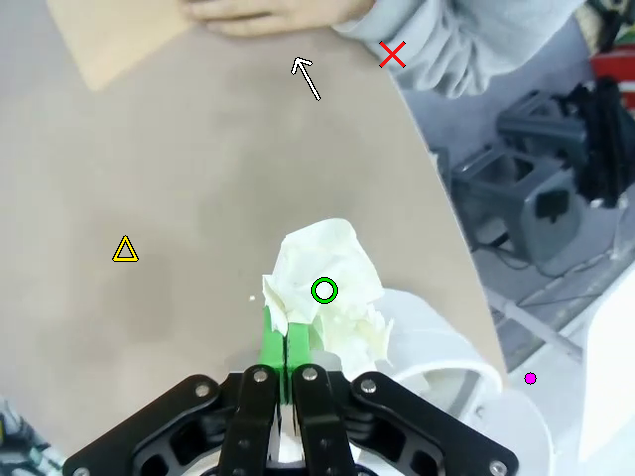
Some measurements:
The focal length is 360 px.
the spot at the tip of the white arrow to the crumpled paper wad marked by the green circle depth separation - 12.9 centimetres
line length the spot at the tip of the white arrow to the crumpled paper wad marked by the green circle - 21.6 centimetres
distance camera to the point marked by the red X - 26.4 centimetres
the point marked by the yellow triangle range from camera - 29.5 centimetres
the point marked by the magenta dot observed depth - 150.1 centimetres
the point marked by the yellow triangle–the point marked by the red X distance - 28.6 centimetres
